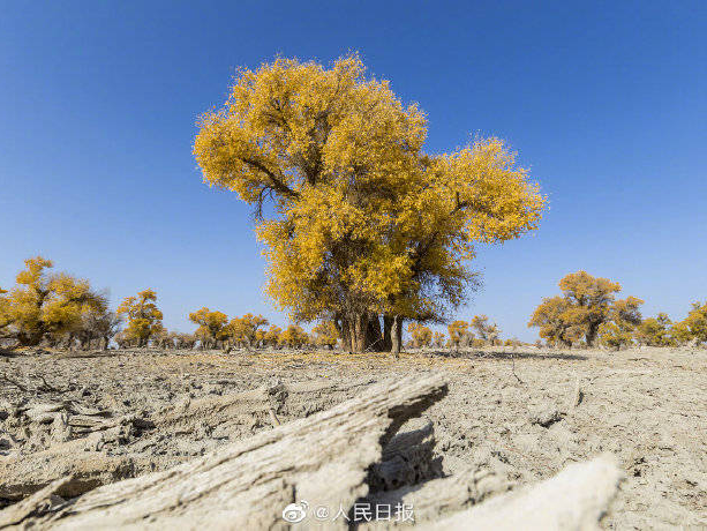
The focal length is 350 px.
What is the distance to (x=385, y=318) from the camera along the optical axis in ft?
56.4

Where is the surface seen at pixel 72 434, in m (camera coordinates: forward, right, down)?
(3.38, -2.77, 1.66)

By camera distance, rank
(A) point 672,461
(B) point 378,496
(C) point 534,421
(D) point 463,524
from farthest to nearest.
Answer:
(C) point 534,421, (A) point 672,461, (B) point 378,496, (D) point 463,524

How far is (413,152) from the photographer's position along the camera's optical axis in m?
17.4

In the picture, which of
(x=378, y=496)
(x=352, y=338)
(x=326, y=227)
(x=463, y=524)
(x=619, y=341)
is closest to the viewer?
(x=463, y=524)

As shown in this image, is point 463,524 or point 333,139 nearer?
point 463,524

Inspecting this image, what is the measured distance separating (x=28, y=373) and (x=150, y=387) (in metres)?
3.95

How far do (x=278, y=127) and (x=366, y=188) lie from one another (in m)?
5.32

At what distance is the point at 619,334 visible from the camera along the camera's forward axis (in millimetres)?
33357

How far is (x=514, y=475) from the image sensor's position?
9.54 feet

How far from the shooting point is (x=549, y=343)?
42.1 meters

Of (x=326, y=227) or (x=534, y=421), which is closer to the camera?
(x=534, y=421)

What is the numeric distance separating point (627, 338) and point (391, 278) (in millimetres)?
30812

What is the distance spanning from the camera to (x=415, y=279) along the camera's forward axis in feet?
55.1

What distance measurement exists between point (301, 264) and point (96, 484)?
12.6 m

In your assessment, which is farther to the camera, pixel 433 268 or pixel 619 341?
pixel 619 341

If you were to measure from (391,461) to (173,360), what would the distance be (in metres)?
11.7

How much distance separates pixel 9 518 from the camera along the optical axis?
5.03 ft

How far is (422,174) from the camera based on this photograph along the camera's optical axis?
1625 centimetres

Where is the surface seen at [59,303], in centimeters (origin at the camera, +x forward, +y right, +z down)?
(2265, -1945, 244)

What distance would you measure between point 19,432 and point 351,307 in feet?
41.4

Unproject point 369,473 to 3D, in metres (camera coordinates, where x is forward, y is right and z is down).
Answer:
(1.86, 0.08, 1.11)

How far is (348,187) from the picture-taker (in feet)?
51.2
